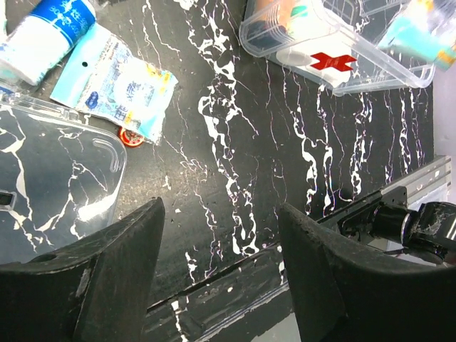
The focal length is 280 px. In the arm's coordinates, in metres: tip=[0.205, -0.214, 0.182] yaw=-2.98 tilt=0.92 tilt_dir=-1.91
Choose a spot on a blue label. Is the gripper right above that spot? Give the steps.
Blue label: pixel (70, 16)
Where the gripper would land: (138, 177)
Error right in the image ≈ -0.059 m
Error up in the image ≈ 0.134 m
Image right, in the arm's axes = (cos(yaw), sin(yaw)) = (cos(-2.98), sin(-2.98)) = (-0.987, -0.161)
Image up, in the arm's axes = (-sin(yaw), cos(yaw)) = (0.161, -0.987)
Move = error right · image right + error up · image up = -0.059 · (-0.987, -0.161) + 0.134 · (0.161, -0.987) = (0.080, -0.123) m
New position = tip + move = (0.205, -0.214) + (0.080, -0.123) = (0.285, -0.337) m
Length of the move = √(0.080² + (-0.123)²) = 0.147 m
Lined up (within 0.02 m)? 0.147 ≥ 0.02, so no
